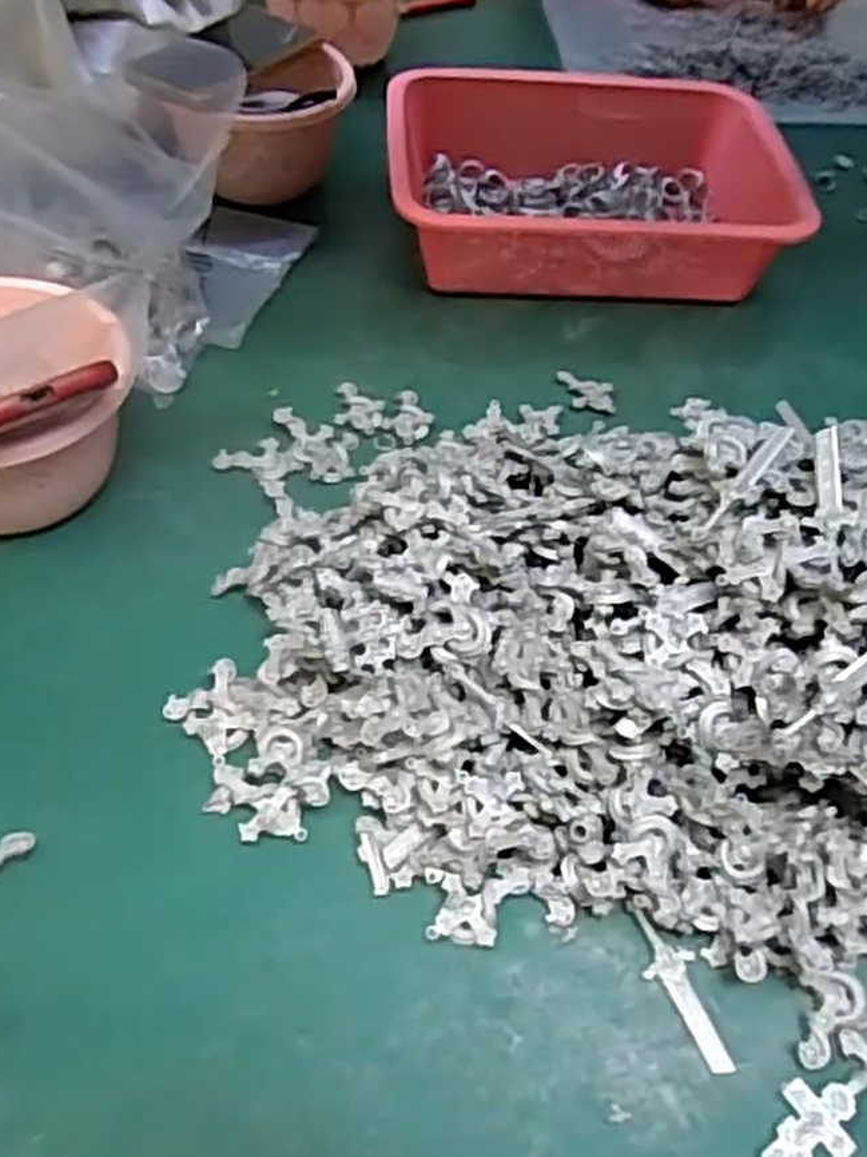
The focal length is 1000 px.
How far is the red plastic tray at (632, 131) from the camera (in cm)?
78.8
